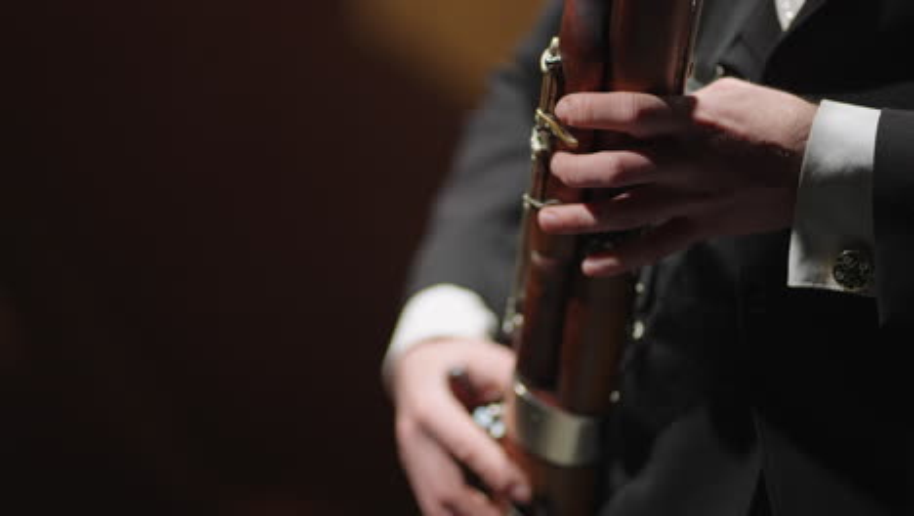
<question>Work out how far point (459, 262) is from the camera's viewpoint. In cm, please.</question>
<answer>116.8cm</answer>
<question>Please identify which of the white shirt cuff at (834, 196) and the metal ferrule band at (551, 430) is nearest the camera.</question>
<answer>the white shirt cuff</answer>
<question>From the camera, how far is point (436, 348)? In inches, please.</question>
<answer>43.7in</answer>
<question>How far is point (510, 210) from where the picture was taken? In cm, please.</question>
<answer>118.9cm</answer>
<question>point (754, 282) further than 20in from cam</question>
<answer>yes</answer>
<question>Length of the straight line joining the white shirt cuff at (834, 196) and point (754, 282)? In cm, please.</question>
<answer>10.2cm</answer>
